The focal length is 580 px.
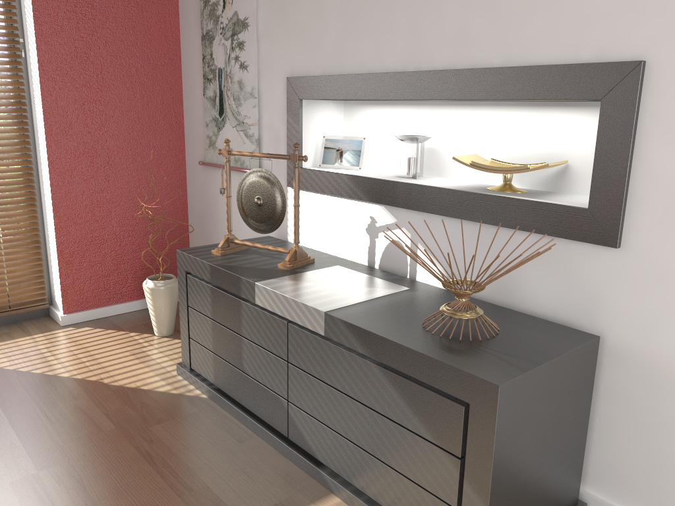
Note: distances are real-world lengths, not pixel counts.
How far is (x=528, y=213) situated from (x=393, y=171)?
895mm

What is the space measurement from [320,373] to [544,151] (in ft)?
3.63

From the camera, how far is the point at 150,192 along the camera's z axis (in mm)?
3537

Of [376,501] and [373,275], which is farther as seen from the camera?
[373,275]

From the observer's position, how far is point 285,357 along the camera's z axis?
81.2 inches

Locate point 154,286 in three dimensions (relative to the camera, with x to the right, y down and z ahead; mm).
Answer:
(-966, 179, 3087)

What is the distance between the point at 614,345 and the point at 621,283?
0.19m

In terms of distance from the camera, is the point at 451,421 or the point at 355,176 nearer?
the point at 451,421

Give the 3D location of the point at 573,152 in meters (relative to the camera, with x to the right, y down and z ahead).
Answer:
(0.81, -0.34, 2.00)

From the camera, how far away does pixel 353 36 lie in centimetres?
237

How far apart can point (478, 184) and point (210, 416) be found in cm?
142

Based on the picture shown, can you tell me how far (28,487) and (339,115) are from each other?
199cm

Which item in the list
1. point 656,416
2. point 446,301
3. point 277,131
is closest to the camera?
point 656,416

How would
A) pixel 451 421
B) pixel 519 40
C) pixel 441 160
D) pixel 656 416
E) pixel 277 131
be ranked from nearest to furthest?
pixel 451 421
pixel 656 416
pixel 519 40
pixel 441 160
pixel 277 131

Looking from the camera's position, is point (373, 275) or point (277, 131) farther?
point (277, 131)

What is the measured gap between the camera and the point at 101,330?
129 inches

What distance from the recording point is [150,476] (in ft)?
6.57

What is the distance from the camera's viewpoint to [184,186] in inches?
145

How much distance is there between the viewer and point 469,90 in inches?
77.2

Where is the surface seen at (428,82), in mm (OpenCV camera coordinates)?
(324, -609, 2088)

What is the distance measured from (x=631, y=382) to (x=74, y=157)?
9.52ft

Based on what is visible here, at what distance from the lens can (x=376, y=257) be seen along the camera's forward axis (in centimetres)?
245

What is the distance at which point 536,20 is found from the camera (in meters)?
1.76
